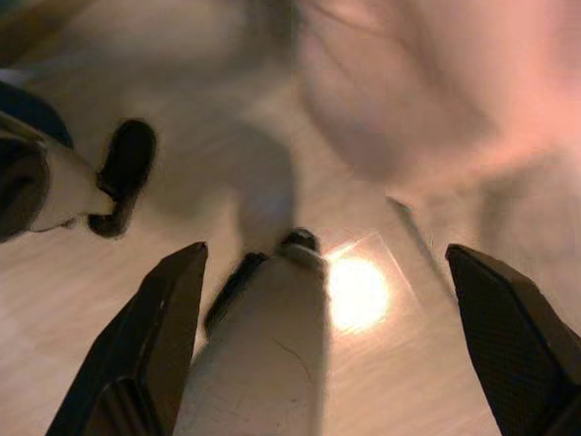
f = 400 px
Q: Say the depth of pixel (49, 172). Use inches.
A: 12.8 in
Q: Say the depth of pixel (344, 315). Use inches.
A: 24.6 in
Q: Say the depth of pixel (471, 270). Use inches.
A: 4.0 in
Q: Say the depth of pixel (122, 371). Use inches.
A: 2.7 in
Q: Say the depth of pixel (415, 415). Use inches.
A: 24.6 in
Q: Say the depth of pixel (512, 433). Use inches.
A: 3.2 in
